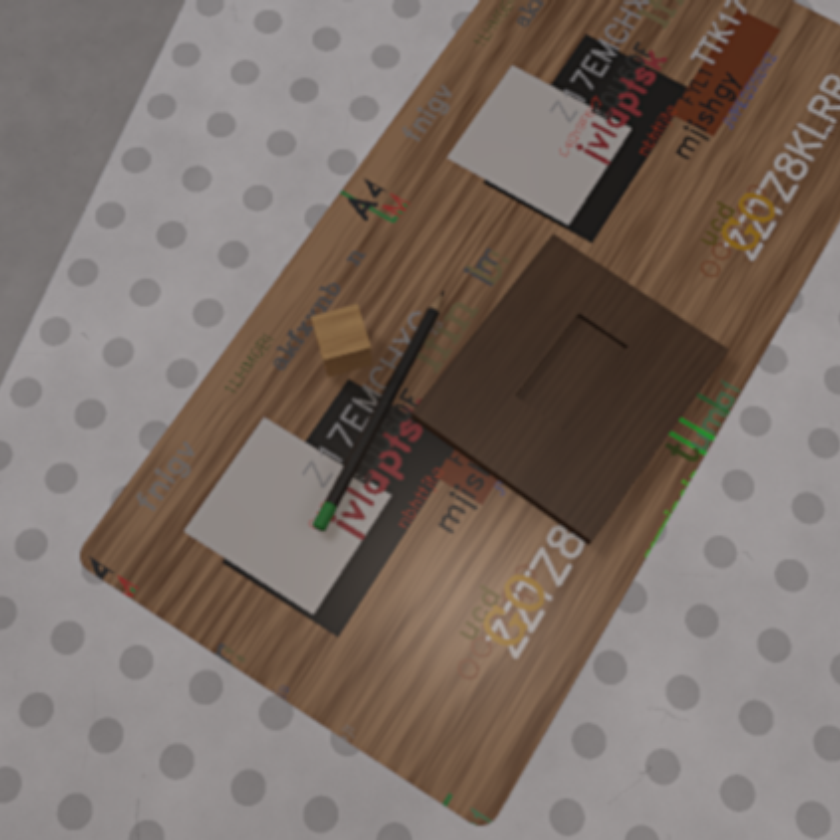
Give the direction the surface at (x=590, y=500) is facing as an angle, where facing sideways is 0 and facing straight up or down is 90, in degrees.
90°

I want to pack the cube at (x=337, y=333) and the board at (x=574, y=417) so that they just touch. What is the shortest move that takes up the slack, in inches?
1.3 inches

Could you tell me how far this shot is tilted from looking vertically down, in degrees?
18°

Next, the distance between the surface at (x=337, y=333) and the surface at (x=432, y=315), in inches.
2.1 inches

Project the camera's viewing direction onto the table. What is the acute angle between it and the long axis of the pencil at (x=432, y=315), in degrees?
25°

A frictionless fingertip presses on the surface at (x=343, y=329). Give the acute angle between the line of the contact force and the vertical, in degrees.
0°

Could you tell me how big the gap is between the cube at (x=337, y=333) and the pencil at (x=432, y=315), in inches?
0.5 inches

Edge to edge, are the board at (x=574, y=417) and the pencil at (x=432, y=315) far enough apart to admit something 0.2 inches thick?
yes

